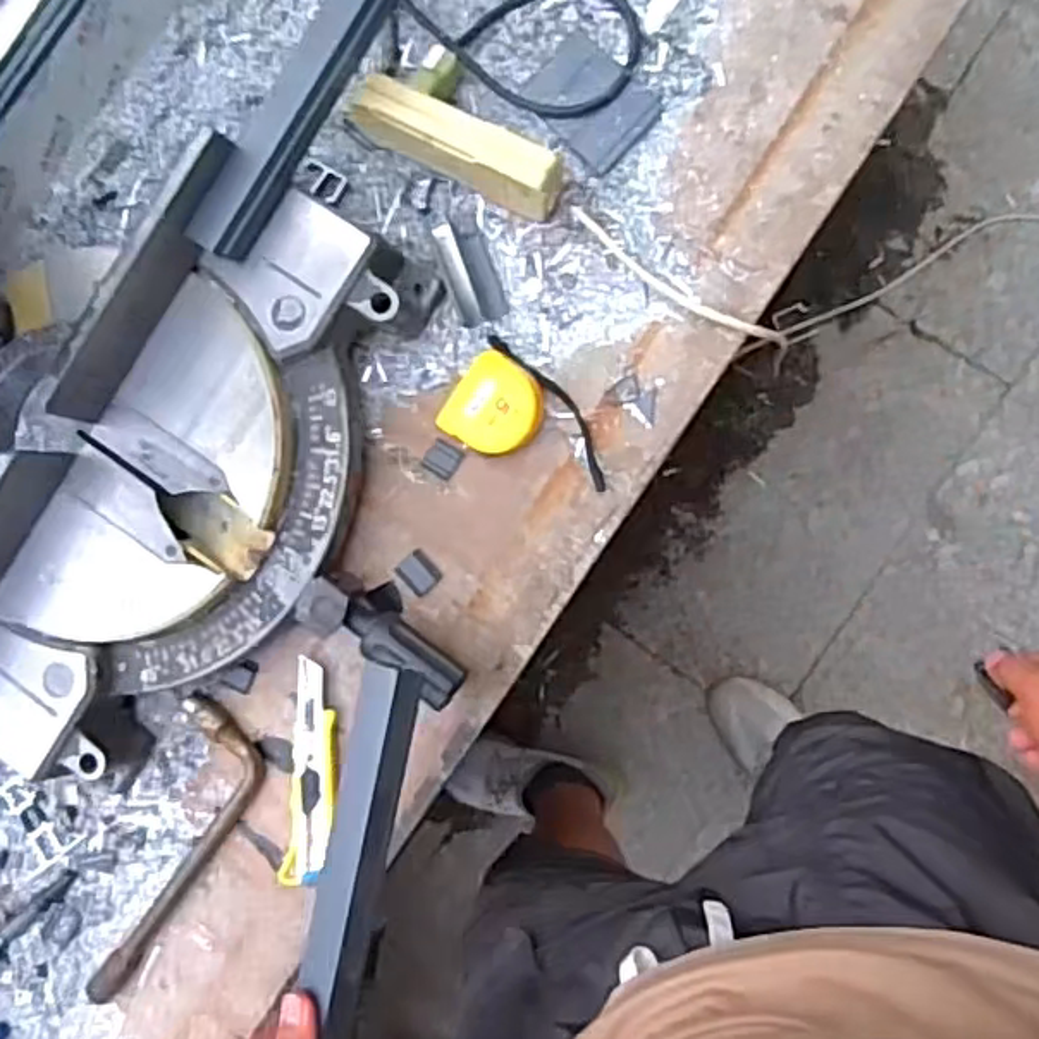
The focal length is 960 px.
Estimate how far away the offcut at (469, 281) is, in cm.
73.9
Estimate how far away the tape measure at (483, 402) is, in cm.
72.5
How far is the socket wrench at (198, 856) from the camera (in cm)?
77.4
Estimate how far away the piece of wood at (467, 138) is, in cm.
71.9
